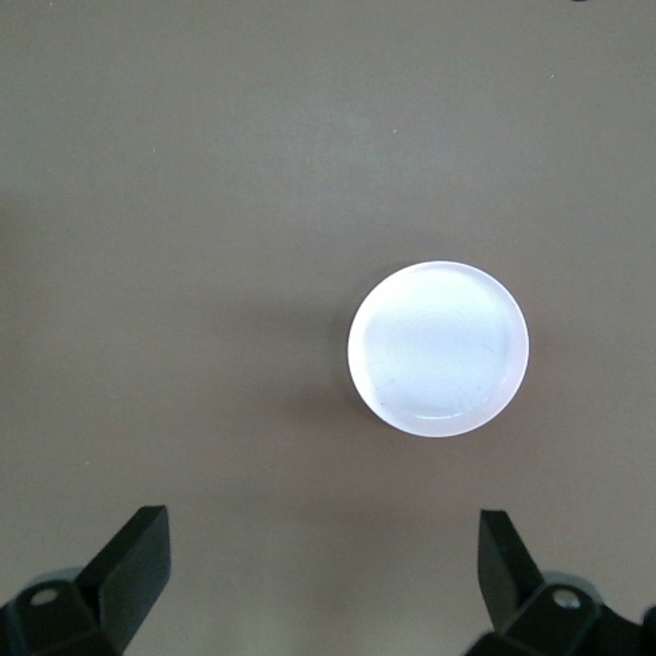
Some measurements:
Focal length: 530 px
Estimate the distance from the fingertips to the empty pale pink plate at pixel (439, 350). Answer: 15.9 in
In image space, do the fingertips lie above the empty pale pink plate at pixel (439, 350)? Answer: no
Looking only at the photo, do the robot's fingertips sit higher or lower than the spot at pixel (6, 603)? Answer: higher
